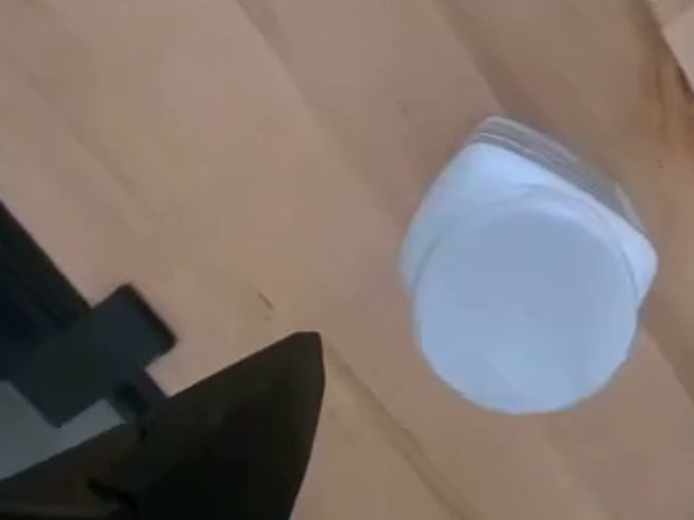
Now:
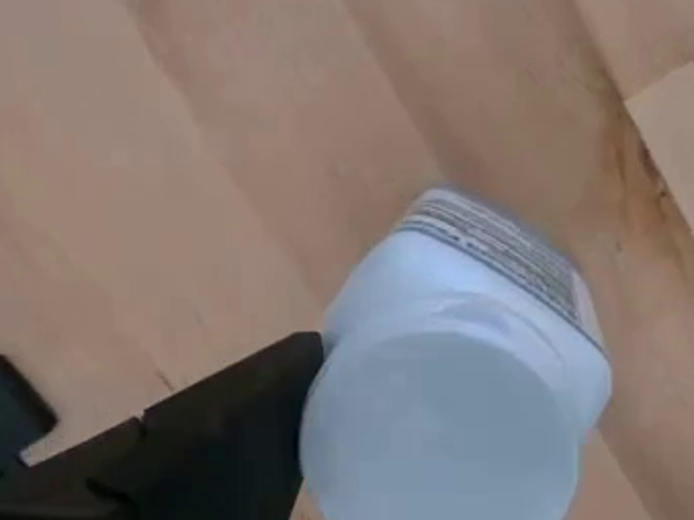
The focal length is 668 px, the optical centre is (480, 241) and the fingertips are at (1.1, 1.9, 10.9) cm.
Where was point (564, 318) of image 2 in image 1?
[614, 211]
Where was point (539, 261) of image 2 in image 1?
[587, 173]
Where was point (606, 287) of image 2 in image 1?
[649, 200]
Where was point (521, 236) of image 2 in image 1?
[569, 153]
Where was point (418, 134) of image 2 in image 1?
[476, 71]
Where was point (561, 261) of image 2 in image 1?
[608, 176]
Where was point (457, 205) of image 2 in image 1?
[512, 128]
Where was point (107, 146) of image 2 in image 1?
[206, 98]
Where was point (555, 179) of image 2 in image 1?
[600, 104]
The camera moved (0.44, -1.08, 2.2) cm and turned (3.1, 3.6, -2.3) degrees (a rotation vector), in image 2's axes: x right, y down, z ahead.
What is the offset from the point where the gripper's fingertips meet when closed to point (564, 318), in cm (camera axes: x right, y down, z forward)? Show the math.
Match in image 1: (614, 211)
Lens distortion: small
Without the rotation = (614, 211) rotated by (-3.1, -3.6, 2.3) degrees = (571, 252)
Parallax in y = 252 - 318 = -66 px
Pixels from centre = 252 - 241 = 11 px
Depth = (focal length * move down - pixels from centre * move ahead) / parallax = (668 * (-1.08) - 11 * 2.2) / (-66) = (-721.44 - 24.2) / (-66) = -745.64 / (-66) = 11.3 cm
Right of the camera = (x - centre x) * depth / focal length = (564 - 480) * 11.3 / 668 = 1.4 cm
Down from the camera = (y - centre y) * depth / focal length = (318 - 241) * 11.3 / 668 = 1.3 cm
Offset = (right, down, depth) - fingertips = (1.4, 1.3, 11.3) - (1.1, 1.9, 10.9) = (0.3, -0.6, 0.4) cm
Between the fingers? maybe
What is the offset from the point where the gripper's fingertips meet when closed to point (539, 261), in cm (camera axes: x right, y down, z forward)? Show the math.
Match in image 1: (587, 173)
Lens distortion: small
Without the rotation = (587, 173) rotated by (-3.1, -3.6, 2.3) degrees = (546, 213)
Parallax in y = 213 - 261 = -48 px
Pixels from centre = 213 - 241 = -28 px
Depth = (focal length * move down - pixels from centre * move ahead) / parallax = (668 * (-1.08) - (-28) * 2.2) / (-48) = (-721.44 - (-61.6)) / (-48) = -659.84 / (-48) = 13.7 cm
Right of the camera = (x - centre x) * depth / focal length = (539 - 480) * 13.7 / 668 = 1.2 cm
Down from the camera = (y - centre y) * depth / focal length = (261 - 241) * 13.7 / 668 = 0.4 cm
Offset = (right, down, depth) - fingertips = (1.2, 0.4, 13.7) - (1.1, 1.9, 10.9) = (0.1, -1.5, 2.8) cm
Between the fingers? no
